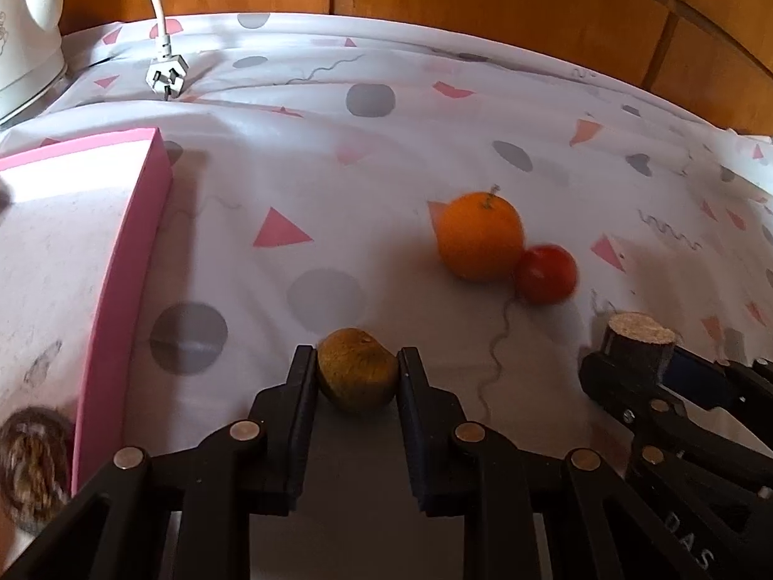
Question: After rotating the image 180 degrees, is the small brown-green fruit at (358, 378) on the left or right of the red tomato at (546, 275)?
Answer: right

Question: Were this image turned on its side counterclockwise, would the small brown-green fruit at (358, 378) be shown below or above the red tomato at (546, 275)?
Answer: below

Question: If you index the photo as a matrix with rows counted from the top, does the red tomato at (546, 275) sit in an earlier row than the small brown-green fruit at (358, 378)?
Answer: yes

